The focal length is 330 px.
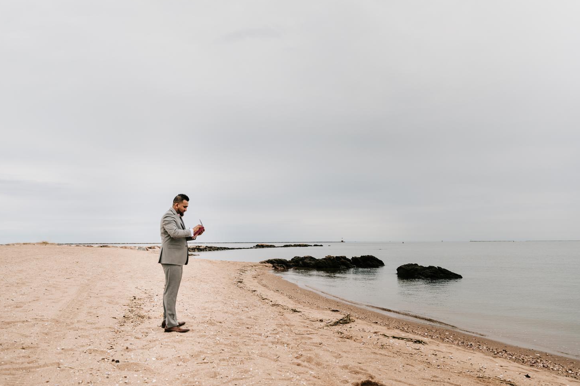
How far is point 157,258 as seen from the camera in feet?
101

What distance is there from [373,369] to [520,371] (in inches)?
124

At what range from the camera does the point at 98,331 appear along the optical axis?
6453 mm

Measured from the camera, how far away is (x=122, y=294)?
10.3m

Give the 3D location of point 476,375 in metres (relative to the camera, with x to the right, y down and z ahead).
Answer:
(3.22, 3.18, 5.63)

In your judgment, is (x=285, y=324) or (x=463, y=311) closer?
(x=285, y=324)

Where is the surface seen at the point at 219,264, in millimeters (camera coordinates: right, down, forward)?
(-7209, 7369, 33078)

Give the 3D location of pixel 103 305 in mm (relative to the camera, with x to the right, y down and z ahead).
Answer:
(-4952, 3009, 8617)

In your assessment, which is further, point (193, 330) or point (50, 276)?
point (50, 276)

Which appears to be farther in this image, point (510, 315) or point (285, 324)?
point (510, 315)

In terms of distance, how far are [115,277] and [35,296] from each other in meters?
5.00

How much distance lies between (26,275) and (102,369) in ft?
33.1

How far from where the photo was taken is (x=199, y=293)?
39.7ft

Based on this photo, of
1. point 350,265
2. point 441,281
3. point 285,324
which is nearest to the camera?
point 285,324

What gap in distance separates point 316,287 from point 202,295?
452 inches

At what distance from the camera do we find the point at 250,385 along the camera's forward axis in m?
4.41

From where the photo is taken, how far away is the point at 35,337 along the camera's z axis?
227 inches

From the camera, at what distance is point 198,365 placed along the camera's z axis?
500 centimetres

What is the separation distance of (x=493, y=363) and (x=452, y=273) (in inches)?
1049

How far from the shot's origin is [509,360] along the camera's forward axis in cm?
736

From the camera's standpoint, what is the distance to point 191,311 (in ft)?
28.7

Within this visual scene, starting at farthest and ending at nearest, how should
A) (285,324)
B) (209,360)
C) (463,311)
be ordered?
1. (463,311)
2. (285,324)
3. (209,360)

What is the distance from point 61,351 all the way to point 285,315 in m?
5.62
